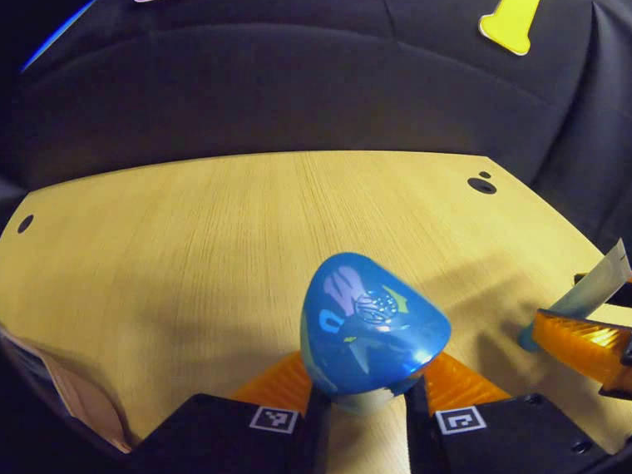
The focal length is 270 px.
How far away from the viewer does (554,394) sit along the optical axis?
12.4cm

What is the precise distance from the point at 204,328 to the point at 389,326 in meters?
0.180

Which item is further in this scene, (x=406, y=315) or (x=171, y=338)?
(x=171, y=338)

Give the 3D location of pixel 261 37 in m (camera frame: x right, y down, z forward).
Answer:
(-0.093, -0.294, 0.253)

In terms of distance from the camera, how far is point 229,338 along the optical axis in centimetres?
19.3

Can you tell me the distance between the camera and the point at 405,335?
0.070 meters

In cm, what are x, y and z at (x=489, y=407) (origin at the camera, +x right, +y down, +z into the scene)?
(5.2, 6.6, 5.6)

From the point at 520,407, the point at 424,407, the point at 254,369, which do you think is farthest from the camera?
the point at 254,369

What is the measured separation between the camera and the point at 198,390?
0.155 metres

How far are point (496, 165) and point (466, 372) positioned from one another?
0.555 meters

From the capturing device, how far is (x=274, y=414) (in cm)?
6.9

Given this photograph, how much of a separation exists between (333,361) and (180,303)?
0.627 ft

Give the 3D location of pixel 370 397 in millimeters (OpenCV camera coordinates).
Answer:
(15, 61, 72)

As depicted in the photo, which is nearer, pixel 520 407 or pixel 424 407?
pixel 520 407

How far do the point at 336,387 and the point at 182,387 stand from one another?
16.3 centimetres

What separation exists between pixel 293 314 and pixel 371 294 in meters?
0.144

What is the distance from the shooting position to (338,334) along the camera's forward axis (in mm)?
74

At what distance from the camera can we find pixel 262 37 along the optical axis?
253 mm

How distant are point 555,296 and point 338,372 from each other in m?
0.308

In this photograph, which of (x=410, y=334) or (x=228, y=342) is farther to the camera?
(x=228, y=342)

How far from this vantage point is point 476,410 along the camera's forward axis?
2.24 inches

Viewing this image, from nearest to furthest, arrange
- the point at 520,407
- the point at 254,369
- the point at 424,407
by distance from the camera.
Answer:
the point at 520,407
the point at 424,407
the point at 254,369

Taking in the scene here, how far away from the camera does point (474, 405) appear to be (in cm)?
6.3
